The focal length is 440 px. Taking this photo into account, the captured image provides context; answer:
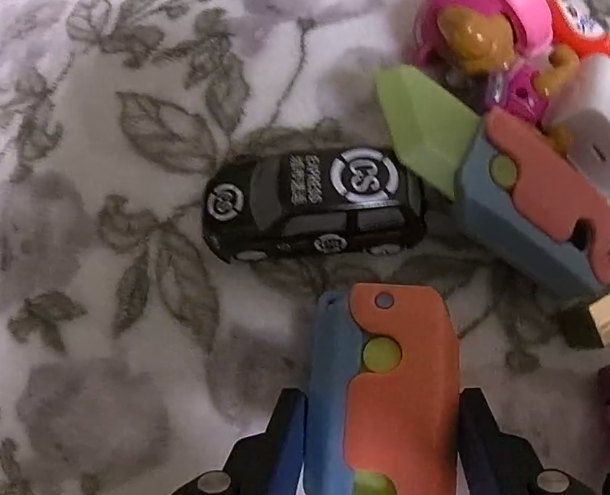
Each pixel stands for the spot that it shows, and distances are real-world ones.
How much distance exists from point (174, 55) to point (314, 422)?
0.156 metres

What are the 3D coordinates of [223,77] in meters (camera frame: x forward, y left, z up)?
(0.168, 0.035, 0.069)

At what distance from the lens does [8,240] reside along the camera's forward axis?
15.1 centimetres

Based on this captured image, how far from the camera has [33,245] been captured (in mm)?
150

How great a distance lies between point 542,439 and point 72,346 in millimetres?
170

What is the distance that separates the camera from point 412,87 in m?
0.123

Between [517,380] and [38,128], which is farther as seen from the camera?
[38,128]

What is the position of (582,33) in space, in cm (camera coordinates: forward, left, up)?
(15.6, -12.2, 10.5)

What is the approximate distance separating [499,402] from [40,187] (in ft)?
0.638

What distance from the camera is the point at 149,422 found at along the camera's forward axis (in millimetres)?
132

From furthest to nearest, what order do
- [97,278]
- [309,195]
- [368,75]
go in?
[368,75], [97,278], [309,195]

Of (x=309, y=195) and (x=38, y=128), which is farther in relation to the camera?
(x=38, y=128)

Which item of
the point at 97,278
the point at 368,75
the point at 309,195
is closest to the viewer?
the point at 309,195

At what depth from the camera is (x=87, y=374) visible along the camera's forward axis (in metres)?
0.137

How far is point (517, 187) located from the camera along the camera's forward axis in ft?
0.396

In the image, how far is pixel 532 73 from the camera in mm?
140

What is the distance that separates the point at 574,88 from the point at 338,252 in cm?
10.7

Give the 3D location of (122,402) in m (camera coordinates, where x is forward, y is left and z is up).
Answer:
(0.134, 0.064, -0.050)

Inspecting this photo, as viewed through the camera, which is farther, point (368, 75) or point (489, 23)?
point (368, 75)

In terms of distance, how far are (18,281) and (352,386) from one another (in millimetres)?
134

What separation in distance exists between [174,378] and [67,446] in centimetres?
5.2

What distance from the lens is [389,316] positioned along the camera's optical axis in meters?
0.114

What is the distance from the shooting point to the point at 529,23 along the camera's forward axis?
14.0cm
